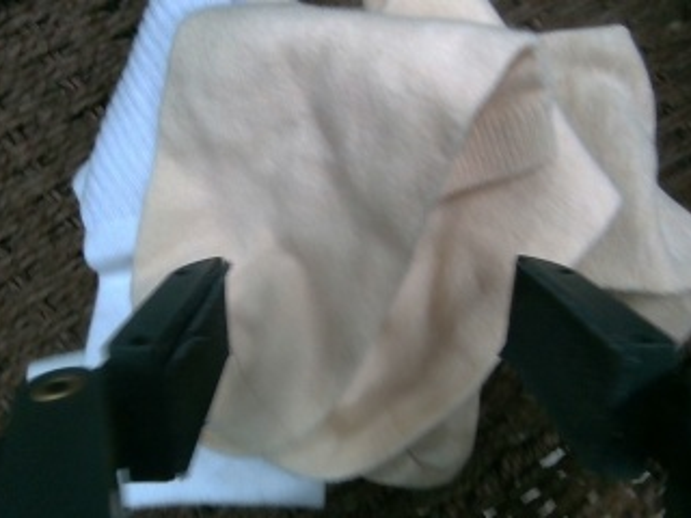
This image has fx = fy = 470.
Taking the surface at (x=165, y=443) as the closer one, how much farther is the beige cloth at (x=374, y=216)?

around 53 millimeters

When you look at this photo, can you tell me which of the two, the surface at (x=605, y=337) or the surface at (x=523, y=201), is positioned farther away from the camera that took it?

the surface at (x=523, y=201)

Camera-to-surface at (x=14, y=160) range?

around 146 millimeters

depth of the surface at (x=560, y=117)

around 120 millimeters

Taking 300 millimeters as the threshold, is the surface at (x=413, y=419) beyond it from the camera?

no

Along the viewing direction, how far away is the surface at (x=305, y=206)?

around 123 millimeters

